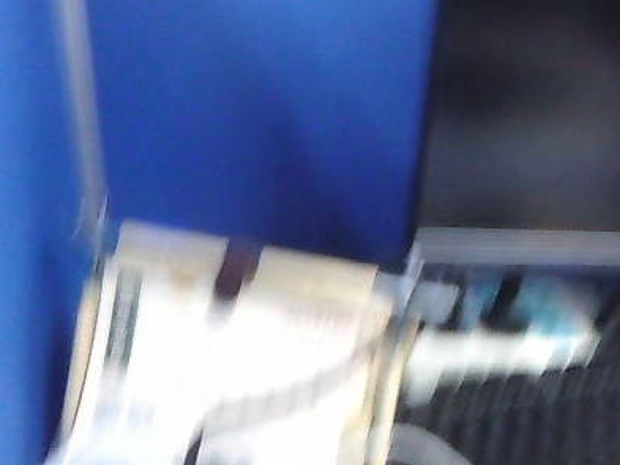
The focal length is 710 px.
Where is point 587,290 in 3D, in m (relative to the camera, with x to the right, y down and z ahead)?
(0.243, 0.051, 0.619)

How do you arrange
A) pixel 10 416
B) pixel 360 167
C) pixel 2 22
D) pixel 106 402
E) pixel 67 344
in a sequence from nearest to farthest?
pixel 2 22 < pixel 10 416 < pixel 106 402 < pixel 67 344 < pixel 360 167

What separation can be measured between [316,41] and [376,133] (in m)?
0.090

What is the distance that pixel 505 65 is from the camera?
0.404m

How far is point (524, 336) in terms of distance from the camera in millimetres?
550

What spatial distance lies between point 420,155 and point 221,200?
0.218 metres

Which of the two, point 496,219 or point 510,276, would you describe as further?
point 510,276

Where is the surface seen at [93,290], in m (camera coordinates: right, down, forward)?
(-0.131, 0.035, 0.445)

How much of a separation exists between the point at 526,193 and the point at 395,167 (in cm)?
15.7

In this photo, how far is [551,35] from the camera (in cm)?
39.4

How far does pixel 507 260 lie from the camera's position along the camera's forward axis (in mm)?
474

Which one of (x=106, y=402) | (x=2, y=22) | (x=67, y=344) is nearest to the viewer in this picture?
(x=2, y=22)

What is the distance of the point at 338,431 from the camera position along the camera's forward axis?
1.375ft

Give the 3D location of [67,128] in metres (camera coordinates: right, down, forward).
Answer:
(-0.171, -0.074, 0.516)

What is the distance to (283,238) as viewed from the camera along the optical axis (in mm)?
624

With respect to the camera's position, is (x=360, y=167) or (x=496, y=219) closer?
(x=496, y=219)

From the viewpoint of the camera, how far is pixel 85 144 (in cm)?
55.6

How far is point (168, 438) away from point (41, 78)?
9.16 inches

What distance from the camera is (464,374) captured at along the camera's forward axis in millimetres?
493

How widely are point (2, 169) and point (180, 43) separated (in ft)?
0.606

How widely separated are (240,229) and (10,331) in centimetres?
24.1

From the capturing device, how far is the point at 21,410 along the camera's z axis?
16.71 inches

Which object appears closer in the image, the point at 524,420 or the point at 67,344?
the point at 524,420
